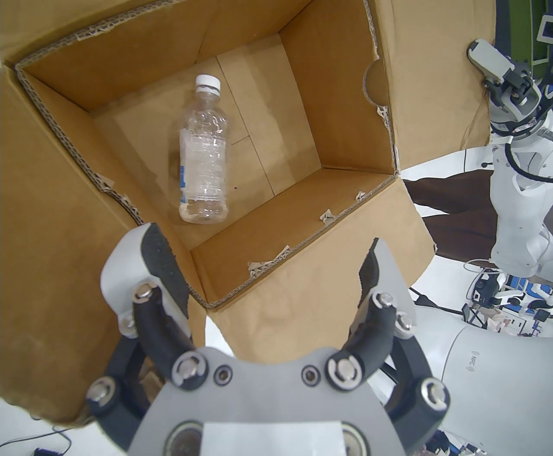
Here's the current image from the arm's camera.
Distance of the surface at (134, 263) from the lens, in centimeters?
9.1
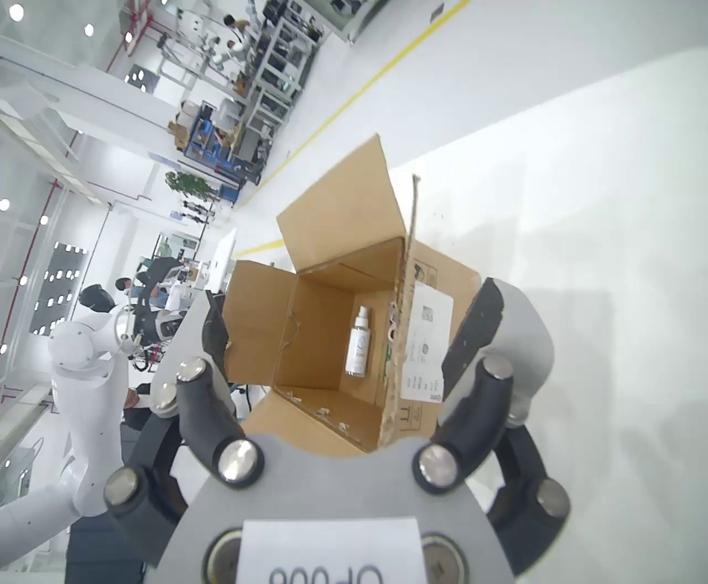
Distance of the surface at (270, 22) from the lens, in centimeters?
381.2
